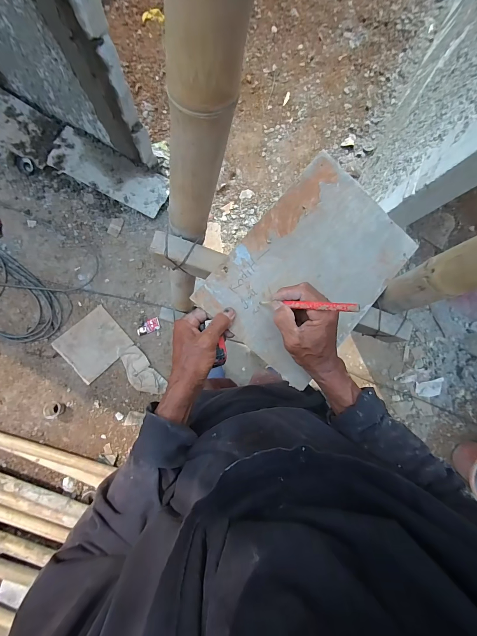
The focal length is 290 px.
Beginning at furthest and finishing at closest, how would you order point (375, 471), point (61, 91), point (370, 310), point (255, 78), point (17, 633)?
point (255, 78), point (61, 91), point (370, 310), point (17, 633), point (375, 471)

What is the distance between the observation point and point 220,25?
0.636 ft

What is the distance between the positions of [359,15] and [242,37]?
212.2cm

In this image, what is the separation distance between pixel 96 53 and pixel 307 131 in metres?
1.048

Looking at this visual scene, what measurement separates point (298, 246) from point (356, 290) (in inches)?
4.89

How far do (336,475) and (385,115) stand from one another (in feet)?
6.541

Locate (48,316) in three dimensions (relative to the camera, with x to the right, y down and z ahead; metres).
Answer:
(-0.891, -0.007, 1.365)

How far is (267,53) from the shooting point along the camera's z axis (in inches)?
61.31

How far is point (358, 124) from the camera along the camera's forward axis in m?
1.602

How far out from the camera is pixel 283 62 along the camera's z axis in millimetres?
1569

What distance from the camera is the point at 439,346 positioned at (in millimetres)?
1624

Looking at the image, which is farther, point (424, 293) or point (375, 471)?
point (424, 293)

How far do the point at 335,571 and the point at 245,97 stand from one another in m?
1.877

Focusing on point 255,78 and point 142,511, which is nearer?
point 142,511

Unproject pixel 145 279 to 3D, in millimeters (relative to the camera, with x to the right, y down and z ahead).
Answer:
(-461, -193, 1445)

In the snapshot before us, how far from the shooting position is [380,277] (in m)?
0.501

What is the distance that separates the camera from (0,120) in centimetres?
138.3

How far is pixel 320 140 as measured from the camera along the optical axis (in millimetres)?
1553

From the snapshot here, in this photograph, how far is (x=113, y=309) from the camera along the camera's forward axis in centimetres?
141.6

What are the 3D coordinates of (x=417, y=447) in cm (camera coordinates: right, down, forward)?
(24.5, 17.7, 39.9)

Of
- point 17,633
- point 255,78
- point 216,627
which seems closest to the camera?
point 216,627

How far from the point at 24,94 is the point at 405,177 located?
67.93 inches

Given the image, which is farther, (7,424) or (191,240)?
(7,424)
